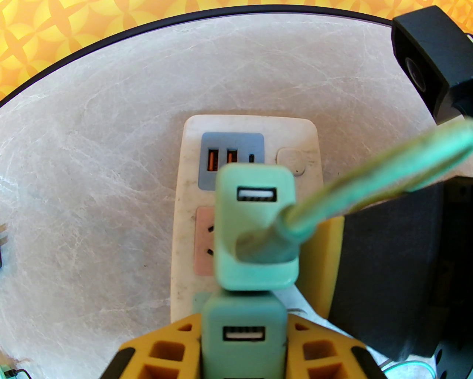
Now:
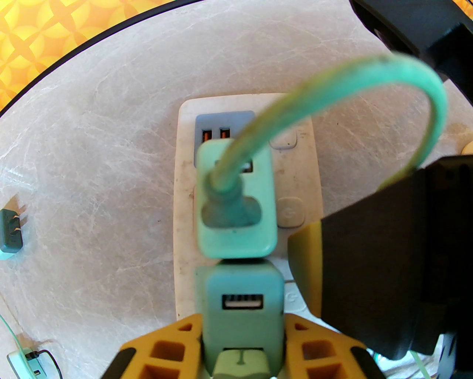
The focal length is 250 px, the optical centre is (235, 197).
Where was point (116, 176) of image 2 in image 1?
[100, 211]
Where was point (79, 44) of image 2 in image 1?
[73, 51]
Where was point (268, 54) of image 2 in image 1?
[272, 89]
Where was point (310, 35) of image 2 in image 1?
[316, 71]
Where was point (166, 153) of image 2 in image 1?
[155, 193]
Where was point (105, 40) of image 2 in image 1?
[100, 51]
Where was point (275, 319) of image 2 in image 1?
moved
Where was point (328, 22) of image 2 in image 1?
[335, 57]
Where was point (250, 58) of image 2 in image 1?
[252, 92]
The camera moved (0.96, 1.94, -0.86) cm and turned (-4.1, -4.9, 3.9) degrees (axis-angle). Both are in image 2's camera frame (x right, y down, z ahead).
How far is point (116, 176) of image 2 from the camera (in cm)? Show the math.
Match in image 1: (100, 211)
Lens distortion: too large to triangulate
Estimated depth ≈ 16.7 cm
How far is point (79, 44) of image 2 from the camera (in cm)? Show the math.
Match in image 1: (73, 51)
Lens distortion: too large to triangulate
Estimated depth ≈ 22.2 cm
